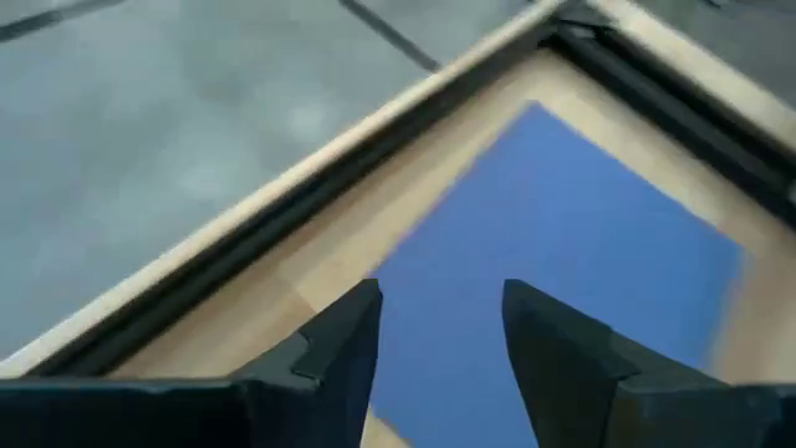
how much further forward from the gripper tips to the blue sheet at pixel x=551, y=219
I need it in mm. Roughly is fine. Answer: Approximately 212 millimetres.
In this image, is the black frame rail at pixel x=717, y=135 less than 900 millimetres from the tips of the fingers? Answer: yes
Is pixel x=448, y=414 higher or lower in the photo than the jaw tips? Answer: Lower.
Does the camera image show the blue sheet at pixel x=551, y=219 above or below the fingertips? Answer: Above.
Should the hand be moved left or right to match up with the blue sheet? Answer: Right!
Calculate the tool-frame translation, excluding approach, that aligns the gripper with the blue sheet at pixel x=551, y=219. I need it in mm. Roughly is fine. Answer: Right by 111 millimetres, then down by 49 millimetres.
